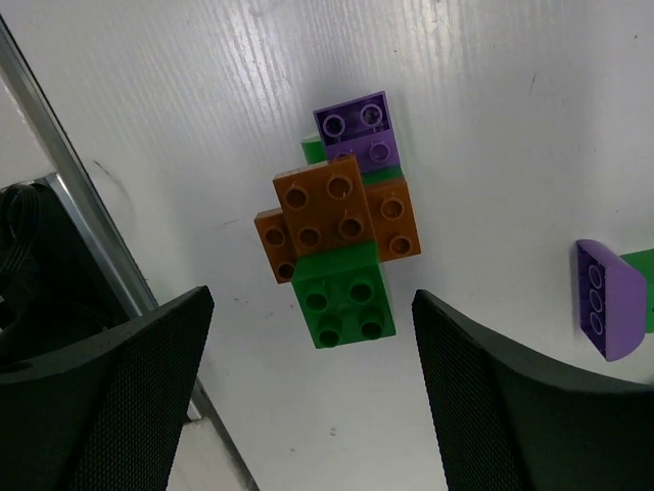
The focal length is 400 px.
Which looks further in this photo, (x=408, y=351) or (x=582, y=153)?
(x=408, y=351)

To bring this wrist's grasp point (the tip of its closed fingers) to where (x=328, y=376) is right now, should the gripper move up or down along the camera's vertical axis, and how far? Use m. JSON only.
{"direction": "down", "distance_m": 0.074}

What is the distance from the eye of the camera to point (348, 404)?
0.294 meters

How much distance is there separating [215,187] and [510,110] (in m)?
0.162

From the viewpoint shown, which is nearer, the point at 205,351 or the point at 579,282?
the point at 579,282

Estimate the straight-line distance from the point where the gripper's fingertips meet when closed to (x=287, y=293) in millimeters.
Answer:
109

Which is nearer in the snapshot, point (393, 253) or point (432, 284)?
point (393, 253)

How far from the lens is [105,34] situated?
0.199 meters

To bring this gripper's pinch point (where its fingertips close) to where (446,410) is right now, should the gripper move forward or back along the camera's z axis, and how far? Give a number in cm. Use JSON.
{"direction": "back", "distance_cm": 4.1}

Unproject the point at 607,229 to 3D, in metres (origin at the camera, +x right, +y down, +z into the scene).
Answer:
(0.156, -0.010, 0.219)

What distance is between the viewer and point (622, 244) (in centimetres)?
22.2

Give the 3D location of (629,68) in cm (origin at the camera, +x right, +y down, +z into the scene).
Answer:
(14.2, -8.4, 18.5)

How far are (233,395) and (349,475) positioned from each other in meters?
0.121

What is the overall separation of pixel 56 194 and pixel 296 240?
17.2 centimetres

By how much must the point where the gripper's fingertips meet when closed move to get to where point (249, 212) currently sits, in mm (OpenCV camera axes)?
(-38, -39, 85)

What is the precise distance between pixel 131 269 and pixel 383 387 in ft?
0.622

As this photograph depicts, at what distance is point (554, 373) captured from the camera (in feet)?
0.243

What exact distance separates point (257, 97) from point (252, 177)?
0.043m

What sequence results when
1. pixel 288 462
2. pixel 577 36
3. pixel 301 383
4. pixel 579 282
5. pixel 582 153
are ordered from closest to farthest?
pixel 577 36 → pixel 582 153 → pixel 579 282 → pixel 301 383 → pixel 288 462

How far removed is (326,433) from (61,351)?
0.256 metres

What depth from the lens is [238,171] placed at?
224mm

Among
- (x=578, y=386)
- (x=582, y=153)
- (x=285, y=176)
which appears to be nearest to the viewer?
(x=578, y=386)

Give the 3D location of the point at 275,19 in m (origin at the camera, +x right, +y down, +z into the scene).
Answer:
(-0.024, -0.109, 0.190)

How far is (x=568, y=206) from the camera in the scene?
21.6 cm

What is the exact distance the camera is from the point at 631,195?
8.27 inches

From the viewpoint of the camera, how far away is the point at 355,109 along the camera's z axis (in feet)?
0.553

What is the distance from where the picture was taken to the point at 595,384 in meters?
0.066
